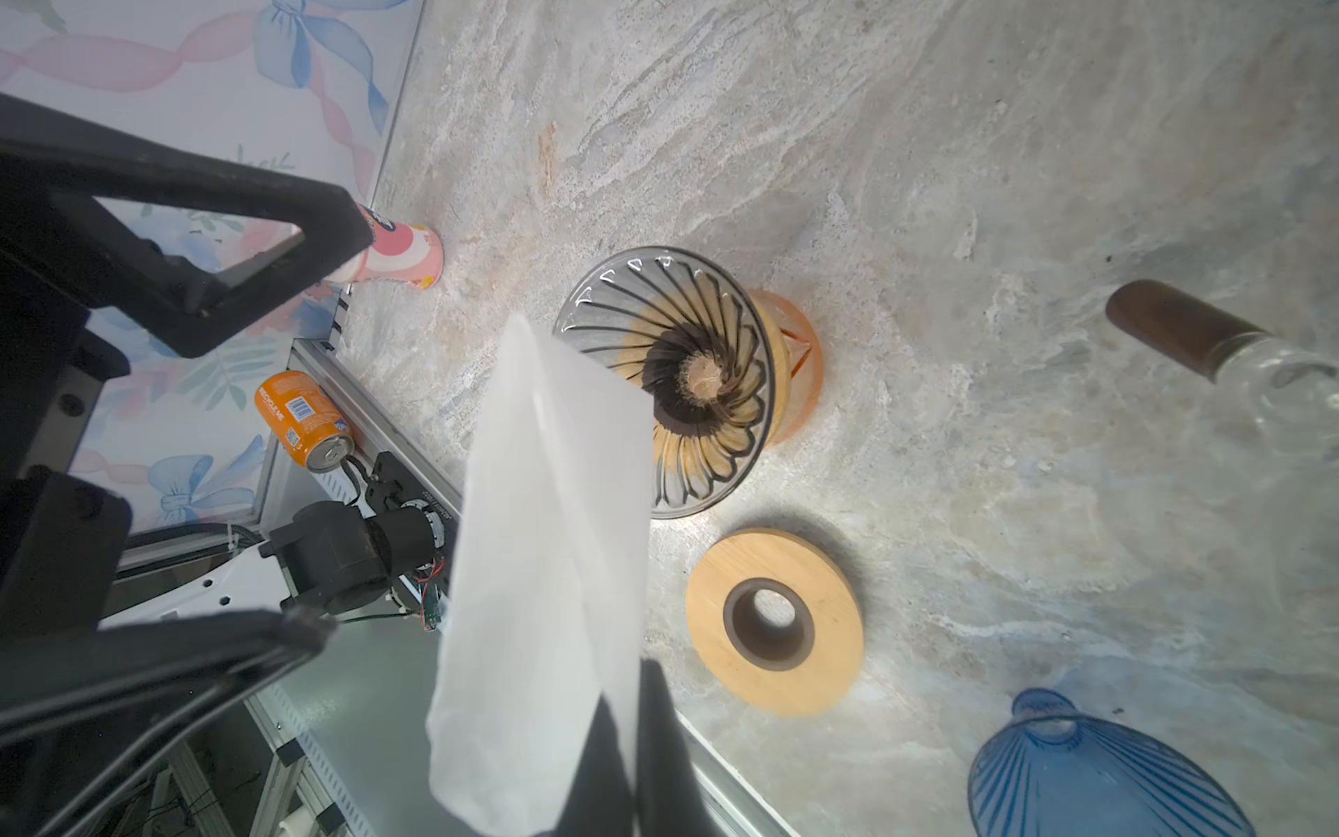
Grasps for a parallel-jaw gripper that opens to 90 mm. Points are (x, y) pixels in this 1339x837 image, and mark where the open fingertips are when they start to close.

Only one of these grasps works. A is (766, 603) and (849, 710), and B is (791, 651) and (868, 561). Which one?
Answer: A

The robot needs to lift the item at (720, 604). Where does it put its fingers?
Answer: [[688, 557], [776, 610]]

